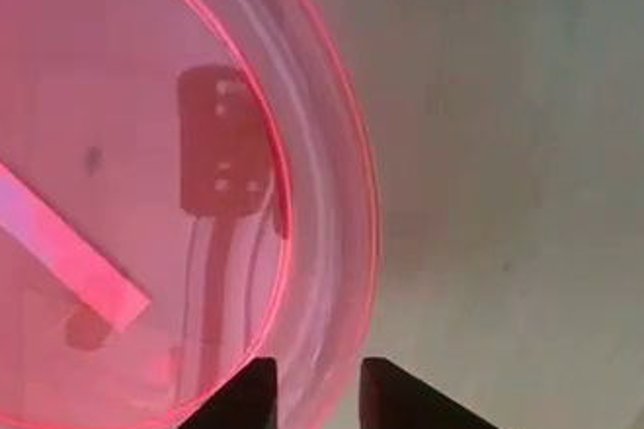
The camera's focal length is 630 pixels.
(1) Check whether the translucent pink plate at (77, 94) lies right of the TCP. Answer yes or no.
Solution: no
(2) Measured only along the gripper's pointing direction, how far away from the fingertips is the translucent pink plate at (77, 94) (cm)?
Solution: 3.4
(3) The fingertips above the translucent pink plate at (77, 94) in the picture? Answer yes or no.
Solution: no
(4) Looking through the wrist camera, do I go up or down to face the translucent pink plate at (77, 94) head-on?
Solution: up
